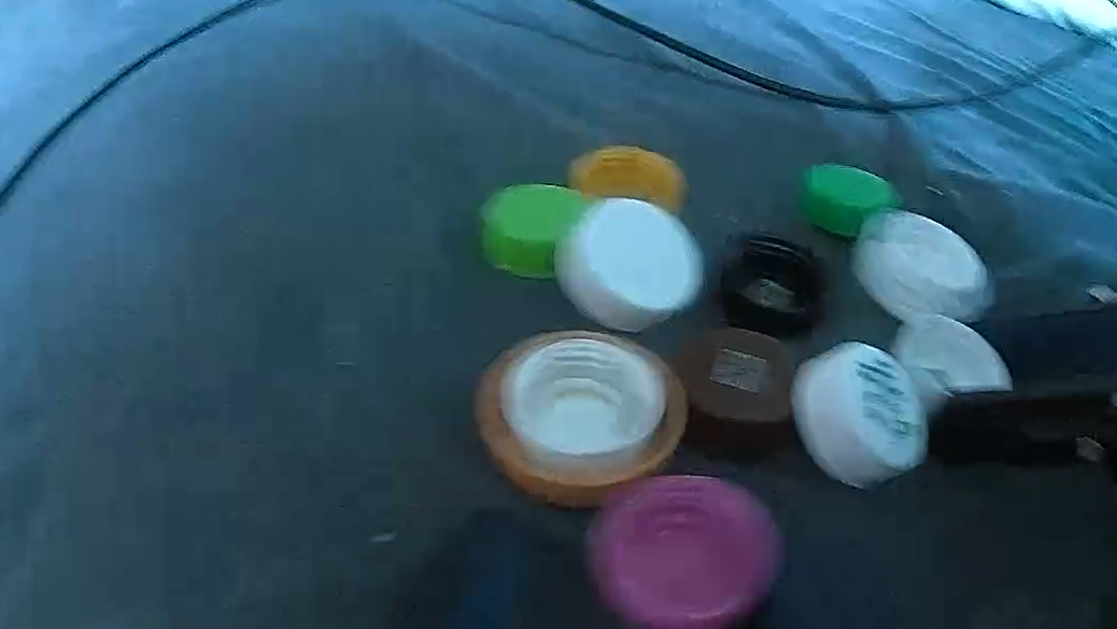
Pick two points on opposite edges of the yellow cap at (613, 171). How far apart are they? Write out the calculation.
Actual size ≈ 3.3 cm
Edges: (571, 164), (684, 185)
Size in pixels = √((684 − 571)² + (185 − 164)²) = 115 px
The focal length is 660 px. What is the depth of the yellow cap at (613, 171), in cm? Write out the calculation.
Distance = focal length × actual size ÷ size in pixels = 660 × 3.3 ÷ 115 = 18.9 cm
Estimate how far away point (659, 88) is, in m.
0.234
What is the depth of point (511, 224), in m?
0.160
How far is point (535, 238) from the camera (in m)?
0.158
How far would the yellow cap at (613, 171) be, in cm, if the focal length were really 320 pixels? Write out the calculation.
Distance = focal length × actual size ÷ size in pixels = 320 × 3.3 ÷ 115 = 9.2 cm
